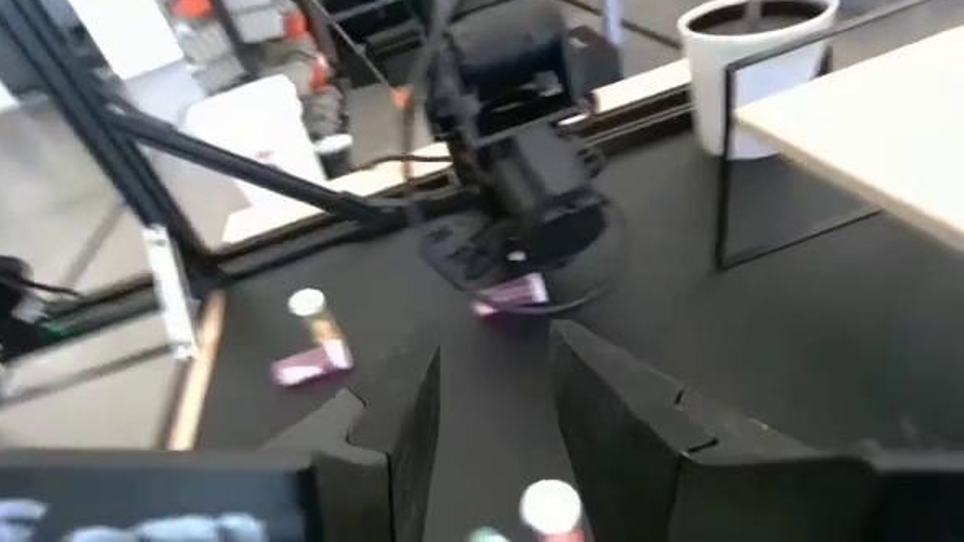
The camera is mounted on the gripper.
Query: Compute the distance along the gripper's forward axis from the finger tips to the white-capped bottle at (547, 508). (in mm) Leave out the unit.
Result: 119
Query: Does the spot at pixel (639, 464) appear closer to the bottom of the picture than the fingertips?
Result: yes
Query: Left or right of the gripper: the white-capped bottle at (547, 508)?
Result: right
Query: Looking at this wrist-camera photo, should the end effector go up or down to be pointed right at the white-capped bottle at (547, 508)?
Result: down
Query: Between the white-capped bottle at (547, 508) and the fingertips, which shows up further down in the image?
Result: the white-capped bottle at (547, 508)
